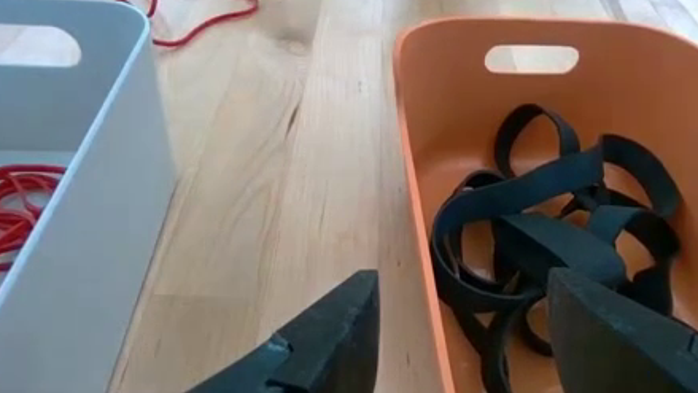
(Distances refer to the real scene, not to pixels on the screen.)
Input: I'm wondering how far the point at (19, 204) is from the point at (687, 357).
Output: Approximately 270 millimetres.
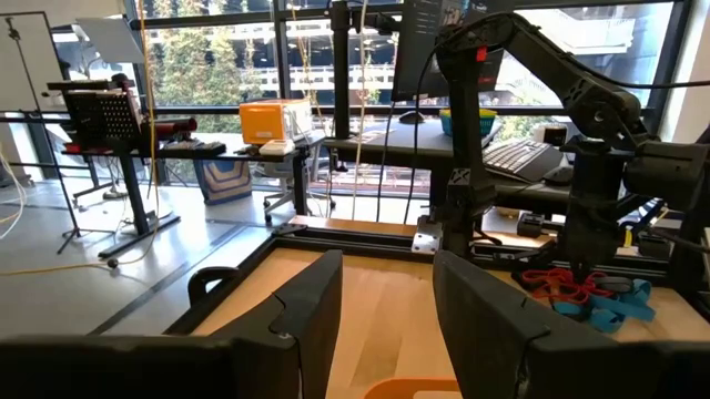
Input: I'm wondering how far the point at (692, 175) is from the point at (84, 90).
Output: Approximately 2654 millimetres.
